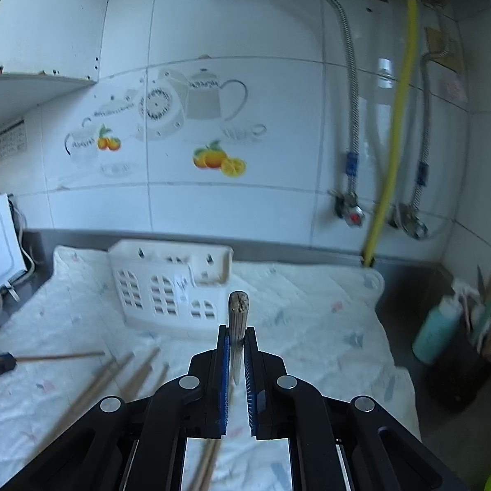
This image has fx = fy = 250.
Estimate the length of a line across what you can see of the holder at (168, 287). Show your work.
Real span: about 15.7 cm
Opposite edges: (167, 334), (172, 241)
Span in pixels = sqrt((172 - 167)^2 + (334 - 241)^2) = 93 px
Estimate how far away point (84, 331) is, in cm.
40.1
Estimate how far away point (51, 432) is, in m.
0.220
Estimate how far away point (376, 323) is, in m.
0.440
